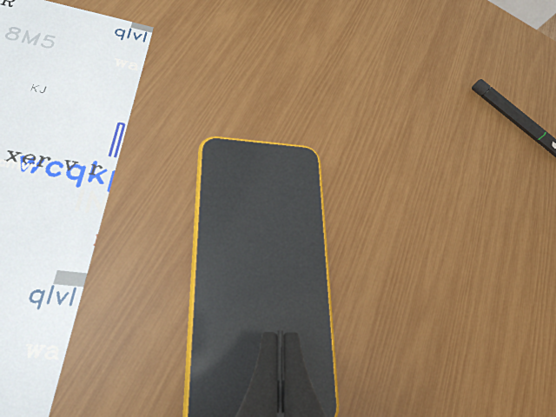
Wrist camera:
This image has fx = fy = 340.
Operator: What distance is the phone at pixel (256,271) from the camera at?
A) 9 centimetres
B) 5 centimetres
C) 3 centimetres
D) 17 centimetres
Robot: D
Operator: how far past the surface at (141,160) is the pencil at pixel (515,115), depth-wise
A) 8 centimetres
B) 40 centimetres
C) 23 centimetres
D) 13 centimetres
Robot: A
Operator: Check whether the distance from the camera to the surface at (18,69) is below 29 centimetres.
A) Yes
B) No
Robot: A
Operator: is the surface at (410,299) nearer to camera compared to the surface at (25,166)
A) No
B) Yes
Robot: A
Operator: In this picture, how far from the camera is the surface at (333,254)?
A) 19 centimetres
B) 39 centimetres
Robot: A
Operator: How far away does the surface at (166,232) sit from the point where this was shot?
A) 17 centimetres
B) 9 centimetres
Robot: A
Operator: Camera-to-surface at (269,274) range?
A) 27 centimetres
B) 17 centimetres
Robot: B
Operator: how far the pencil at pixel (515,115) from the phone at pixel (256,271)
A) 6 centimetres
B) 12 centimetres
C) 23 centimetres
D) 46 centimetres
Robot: C
